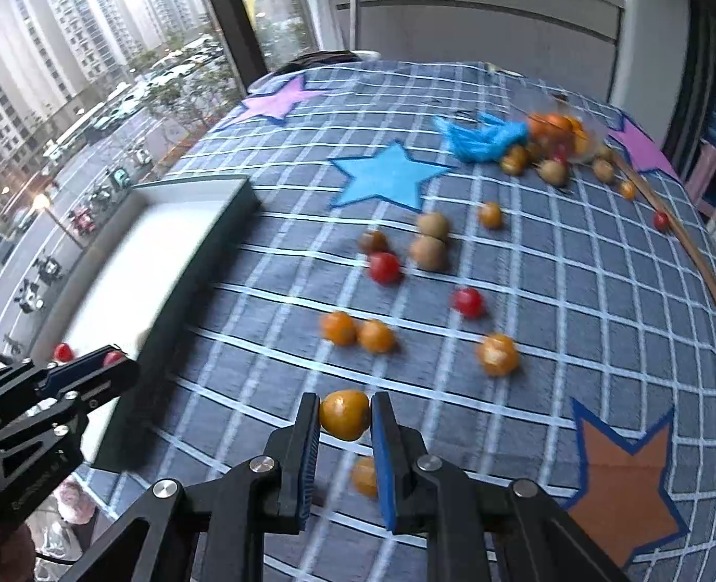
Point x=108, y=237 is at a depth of twelve inches.
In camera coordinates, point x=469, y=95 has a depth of sixteen inches.
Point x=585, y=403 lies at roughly six inches from the camera.
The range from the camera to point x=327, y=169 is thirteen inches.
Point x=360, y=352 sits eight inches from the camera.
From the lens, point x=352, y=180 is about twelve inches away.
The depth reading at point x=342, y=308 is nine inches.
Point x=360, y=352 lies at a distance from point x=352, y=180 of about seven inches.
